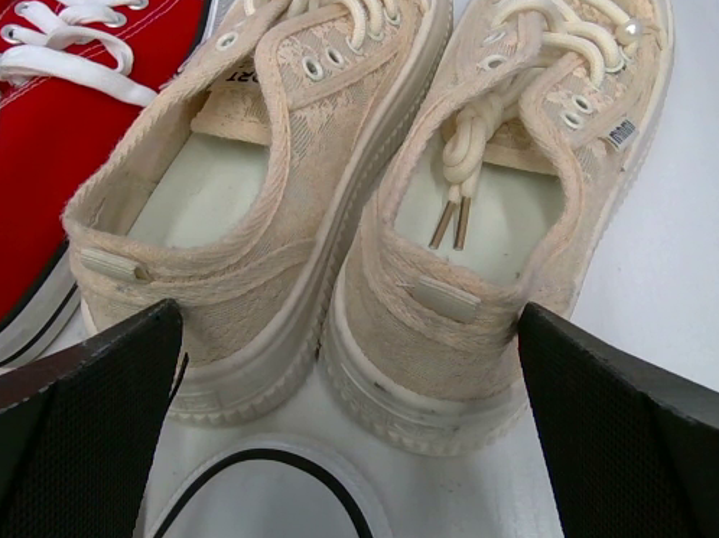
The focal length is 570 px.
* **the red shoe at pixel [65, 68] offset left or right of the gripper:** 10.5 cm to the left.
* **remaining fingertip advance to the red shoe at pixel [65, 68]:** 10.0 cm.
